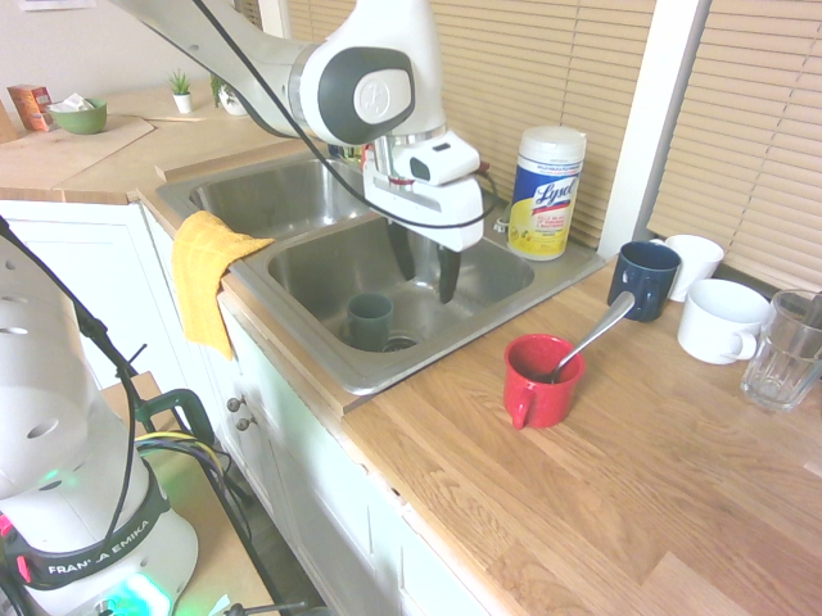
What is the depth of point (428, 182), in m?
0.541
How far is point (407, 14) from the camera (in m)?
0.477
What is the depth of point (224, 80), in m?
0.494
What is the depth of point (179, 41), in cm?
44.2
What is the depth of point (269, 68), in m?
0.488
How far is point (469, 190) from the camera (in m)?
0.537
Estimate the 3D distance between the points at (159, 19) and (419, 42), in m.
0.229
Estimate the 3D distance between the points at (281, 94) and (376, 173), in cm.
18.2
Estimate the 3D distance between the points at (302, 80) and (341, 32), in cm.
5.6
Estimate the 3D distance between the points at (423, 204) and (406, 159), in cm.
6.1
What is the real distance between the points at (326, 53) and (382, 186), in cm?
21.8
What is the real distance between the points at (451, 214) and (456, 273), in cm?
11.1
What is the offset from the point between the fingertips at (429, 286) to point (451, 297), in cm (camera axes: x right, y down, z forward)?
2.7, 1.5, -3.7
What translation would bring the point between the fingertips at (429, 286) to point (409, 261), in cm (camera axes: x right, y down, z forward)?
-2.8, -3.6, 1.4
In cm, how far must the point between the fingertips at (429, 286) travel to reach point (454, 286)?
5.4
